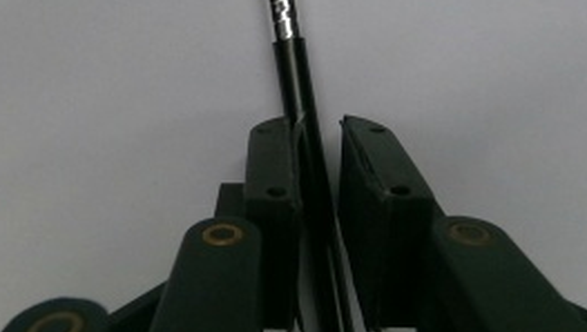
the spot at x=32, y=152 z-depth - 0.11 meters
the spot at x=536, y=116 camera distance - 0.11 meters
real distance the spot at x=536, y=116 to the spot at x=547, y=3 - 0.03 meters
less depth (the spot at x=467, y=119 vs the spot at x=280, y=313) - the spot at x=280, y=313
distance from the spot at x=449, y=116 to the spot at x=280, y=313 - 0.06 meters
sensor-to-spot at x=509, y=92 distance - 0.11 meters
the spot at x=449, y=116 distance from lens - 0.11 meters
